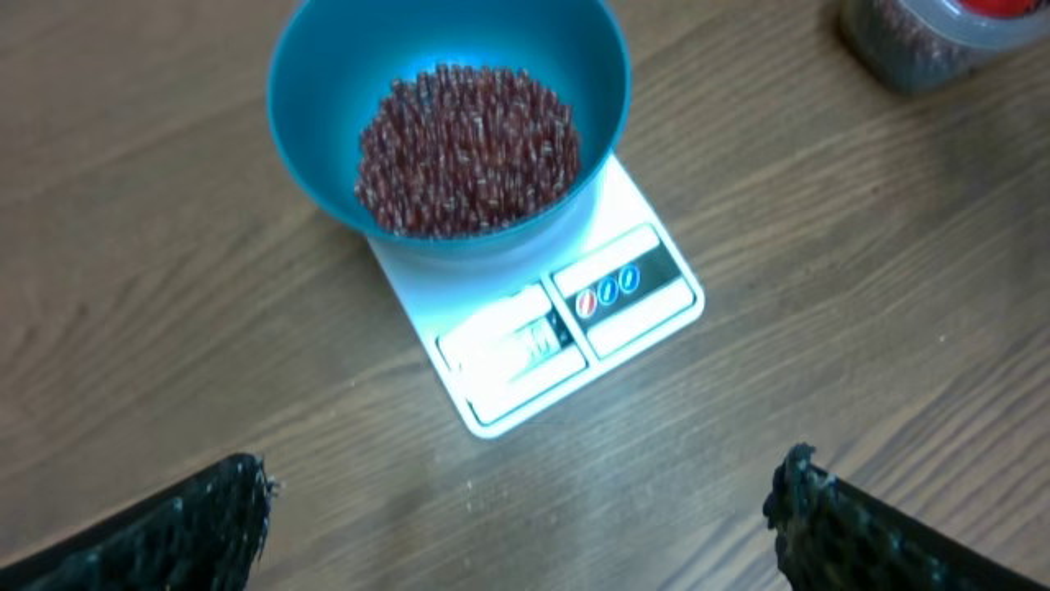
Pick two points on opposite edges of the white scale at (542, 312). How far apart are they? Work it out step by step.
True span ≈ 15.2 cm
Edges: (423, 345), (658, 221)
Span in the image = √((658 − 423)² + (345 − 221)²) = 266 px
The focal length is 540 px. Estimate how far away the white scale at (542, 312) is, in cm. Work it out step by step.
Distance = focal length × true span / span in the image = 540 × 15.2 / 266 = 30.9 cm
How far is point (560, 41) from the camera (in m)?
0.29
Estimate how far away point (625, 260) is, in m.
0.31
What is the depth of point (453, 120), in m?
0.29
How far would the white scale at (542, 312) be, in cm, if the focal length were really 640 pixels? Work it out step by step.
Distance = focal length × true span / span in the image = 640 × 15.2 / 266 = 36.6 cm
